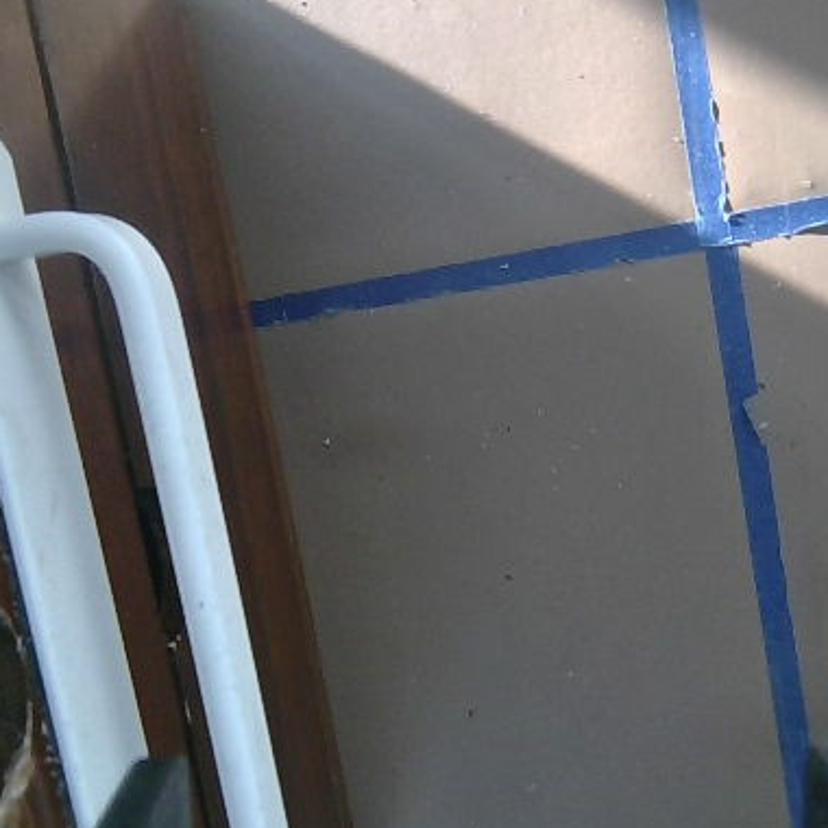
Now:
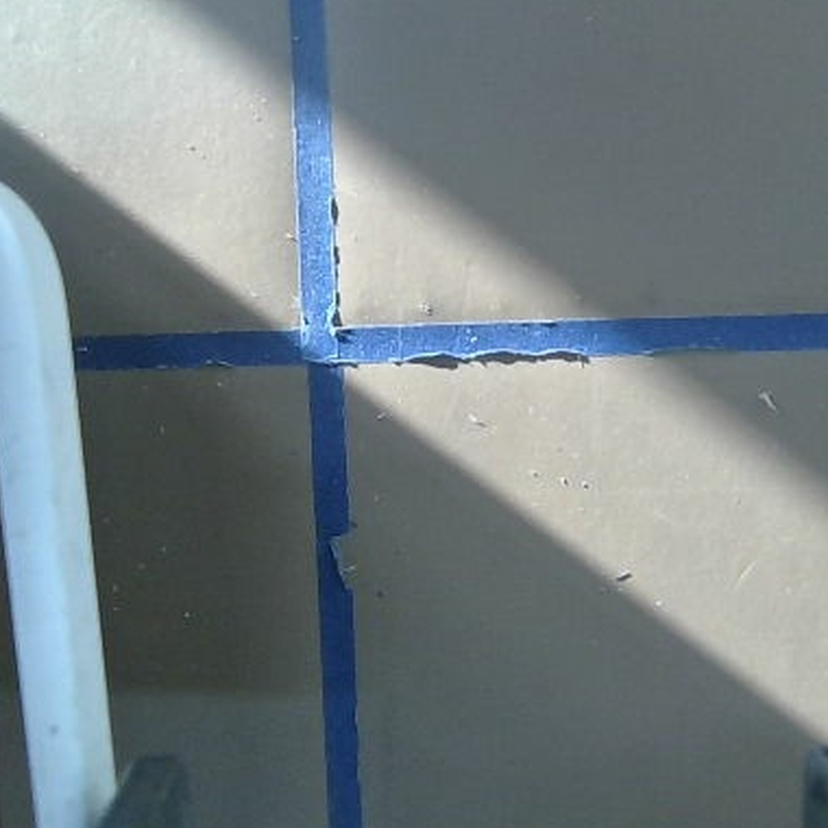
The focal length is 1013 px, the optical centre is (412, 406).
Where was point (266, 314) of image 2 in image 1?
[663, 212]
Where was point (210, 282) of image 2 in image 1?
[609, 191]
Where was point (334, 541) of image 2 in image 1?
[746, 403]
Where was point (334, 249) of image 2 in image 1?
[719, 144]
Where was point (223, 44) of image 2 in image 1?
out of view
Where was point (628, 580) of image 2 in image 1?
out of view
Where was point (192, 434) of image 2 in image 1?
[607, 326]
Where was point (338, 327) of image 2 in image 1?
[730, 213]
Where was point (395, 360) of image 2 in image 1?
[785, 234]
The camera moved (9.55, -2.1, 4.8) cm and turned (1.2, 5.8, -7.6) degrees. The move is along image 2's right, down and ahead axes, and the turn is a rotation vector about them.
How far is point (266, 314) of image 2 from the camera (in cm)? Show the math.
Same point in image 1: (663, 212)
Lens distortion: small
Corrected for the turn = (663, 212) rotated by (-1.2, -5.8, 7.6) degrees = (577, 265)
Parallax in x = 577 - 266 = 311 px
Pixels from centre = 577 - 412 = 165 px
Depth = (focal length × move right - pixels from centre × move ahead) / parallax = (1013 × 9.55 - 165 × 4.8) / 311 = (9674.15 - 792) / 311 = 8882.15 / 311 = 28.6 cm
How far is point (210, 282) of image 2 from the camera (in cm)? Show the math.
Same point in image 1: (609, 191)
Lens distortion: small
Corrected for the turn = (609, 191) rotated by (-1.2, -5.8, 7.6) degrees = (529, 237)
Parallax in x = 529 - 210 = 319 px
Pixels from centre = 529 - 412 = 117 px
Depth = (focal length × move right - pixels from centre × move ahead) / parallax = (1013 × 9.55 - 117 × 4.8) / 319 = (9674.15 - 561.6) / 319 = 9112.55 / 319 = 28.6 cm
